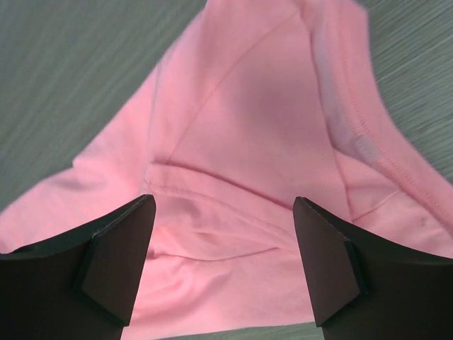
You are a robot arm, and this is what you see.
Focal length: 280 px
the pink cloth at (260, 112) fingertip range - 7.6 cm
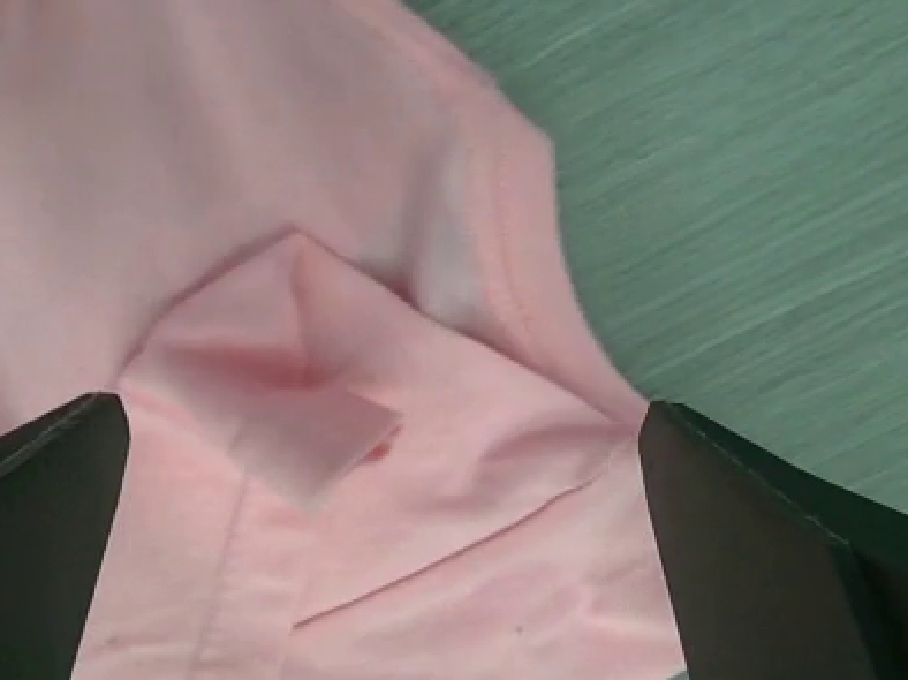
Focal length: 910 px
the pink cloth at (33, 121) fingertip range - 11.4 cm
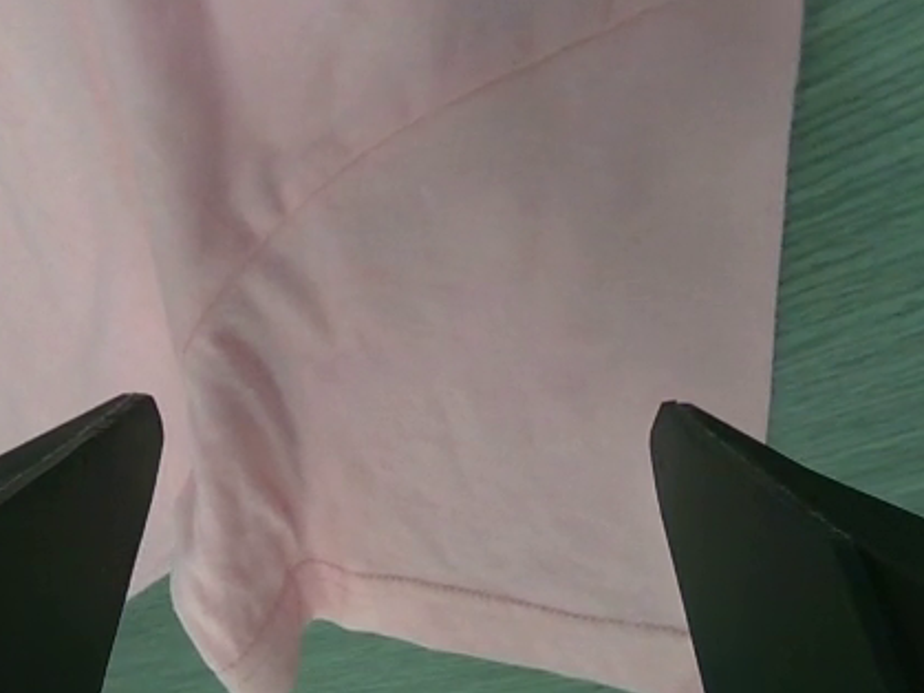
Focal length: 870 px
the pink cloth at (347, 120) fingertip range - 8.3 cm
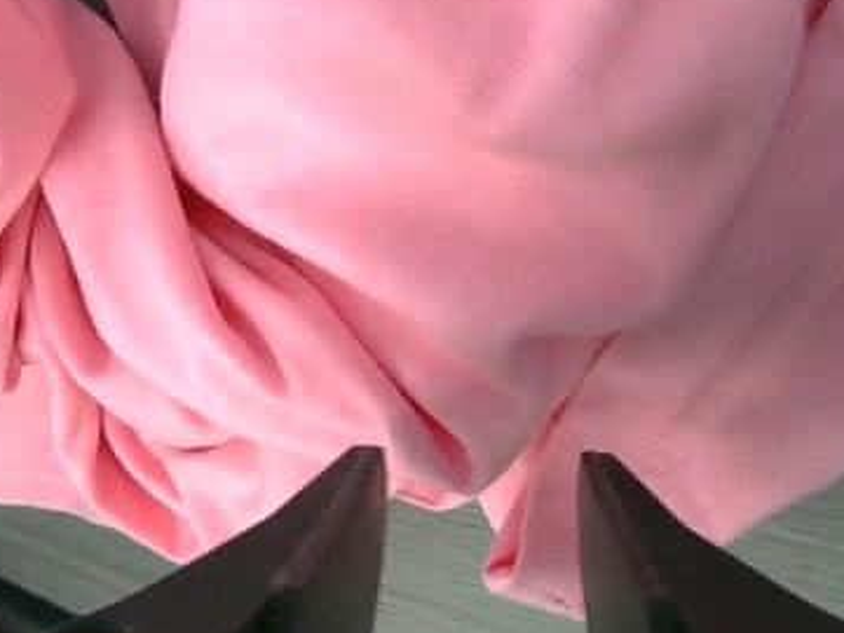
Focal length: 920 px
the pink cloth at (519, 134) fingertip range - 5.4 cm
